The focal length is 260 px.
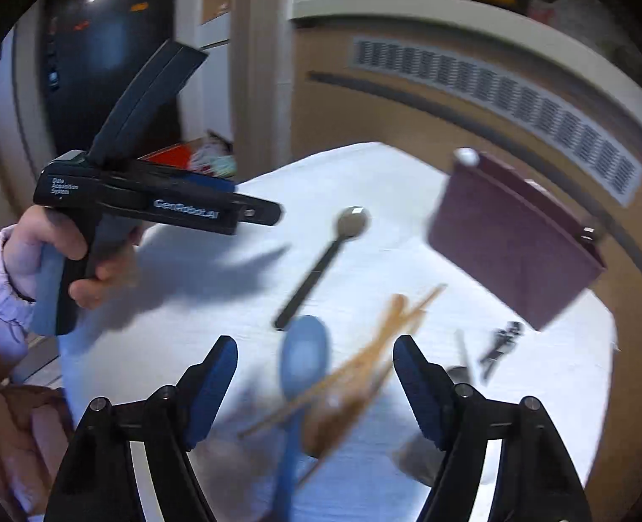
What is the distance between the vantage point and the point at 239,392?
0.498ft

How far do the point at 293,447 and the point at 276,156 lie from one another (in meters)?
0.76

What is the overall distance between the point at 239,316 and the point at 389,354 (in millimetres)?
119

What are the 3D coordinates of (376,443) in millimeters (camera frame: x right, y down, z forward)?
(36, 117, 134)

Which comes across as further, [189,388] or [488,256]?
[488,256]

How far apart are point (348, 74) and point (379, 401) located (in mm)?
596

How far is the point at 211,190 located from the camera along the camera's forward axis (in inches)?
5.19

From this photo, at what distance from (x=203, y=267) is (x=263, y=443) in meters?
0.16

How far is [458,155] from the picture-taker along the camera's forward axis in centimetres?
20.1

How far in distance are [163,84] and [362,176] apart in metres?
0.31

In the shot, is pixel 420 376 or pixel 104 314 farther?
pixel 104 314

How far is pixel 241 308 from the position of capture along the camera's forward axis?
199 mm

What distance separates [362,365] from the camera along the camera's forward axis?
16.9 cm

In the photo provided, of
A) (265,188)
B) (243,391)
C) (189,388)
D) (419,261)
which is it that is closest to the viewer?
(189,388)

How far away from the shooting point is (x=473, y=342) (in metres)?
0.19

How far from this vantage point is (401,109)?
42.7 cm

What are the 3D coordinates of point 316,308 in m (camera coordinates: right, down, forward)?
(-0.003, 0.038, 0.205)

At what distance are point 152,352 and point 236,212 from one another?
130 millimetres

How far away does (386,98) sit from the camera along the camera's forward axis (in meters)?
0.44

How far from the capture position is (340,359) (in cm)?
17.6

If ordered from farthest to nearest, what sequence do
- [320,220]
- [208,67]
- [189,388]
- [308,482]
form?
[208,67] > [320,220] > [308,482] > [189,388]

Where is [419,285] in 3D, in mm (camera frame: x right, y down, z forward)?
(92, 23, 230)
